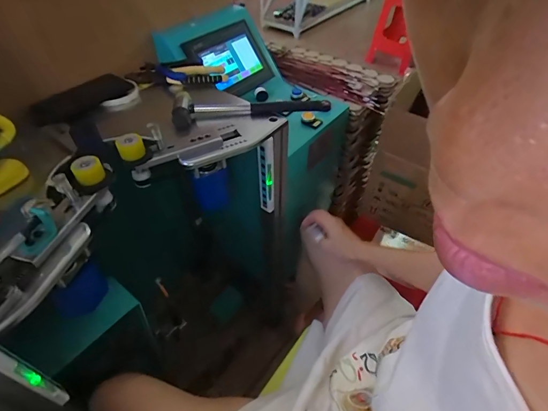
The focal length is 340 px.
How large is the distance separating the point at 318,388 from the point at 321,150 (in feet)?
1.54

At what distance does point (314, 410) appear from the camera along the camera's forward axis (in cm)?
46.5

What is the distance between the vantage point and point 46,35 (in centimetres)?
69.1

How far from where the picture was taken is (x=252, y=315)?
1079 mm

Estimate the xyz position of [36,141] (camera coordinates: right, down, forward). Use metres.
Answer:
(-0.375, -0.102, 0.529)

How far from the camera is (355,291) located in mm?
606

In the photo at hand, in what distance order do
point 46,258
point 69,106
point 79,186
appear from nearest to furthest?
point 46,258
point 79,186
point 69,106

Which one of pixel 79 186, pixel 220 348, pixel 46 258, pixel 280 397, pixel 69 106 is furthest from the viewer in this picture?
pixel 220 348

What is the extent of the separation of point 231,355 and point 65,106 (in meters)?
0.83

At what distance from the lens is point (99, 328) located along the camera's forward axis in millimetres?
516

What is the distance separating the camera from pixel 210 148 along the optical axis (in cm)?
53.4

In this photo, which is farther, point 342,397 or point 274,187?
point 274,187

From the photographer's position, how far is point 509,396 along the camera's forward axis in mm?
151

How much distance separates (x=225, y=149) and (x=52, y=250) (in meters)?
0.28

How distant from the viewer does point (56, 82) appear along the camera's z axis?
0.92 m

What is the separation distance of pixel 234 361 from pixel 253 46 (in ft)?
2.99

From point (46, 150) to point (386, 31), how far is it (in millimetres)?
2549

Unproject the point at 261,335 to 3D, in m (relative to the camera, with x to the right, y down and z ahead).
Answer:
(-0.039, 0.421, 1.083)

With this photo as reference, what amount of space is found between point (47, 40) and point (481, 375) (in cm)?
91.9

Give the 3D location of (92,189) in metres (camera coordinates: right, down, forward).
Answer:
(-0.239, -0.021, 0.443)

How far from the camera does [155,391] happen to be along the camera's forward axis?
0.55m

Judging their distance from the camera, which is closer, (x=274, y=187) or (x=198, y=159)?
(x=198, y=159)

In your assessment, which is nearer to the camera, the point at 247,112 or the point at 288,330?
the point at 247,112
